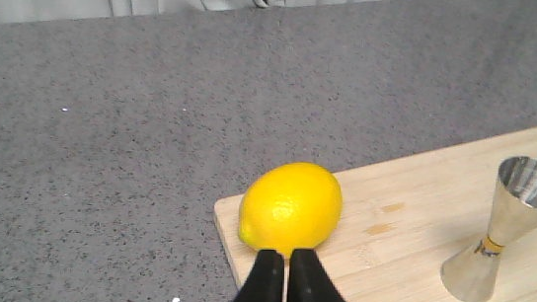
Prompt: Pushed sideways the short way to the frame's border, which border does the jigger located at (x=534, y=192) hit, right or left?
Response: right

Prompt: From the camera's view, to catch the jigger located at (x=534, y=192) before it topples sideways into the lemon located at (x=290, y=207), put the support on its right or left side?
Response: left

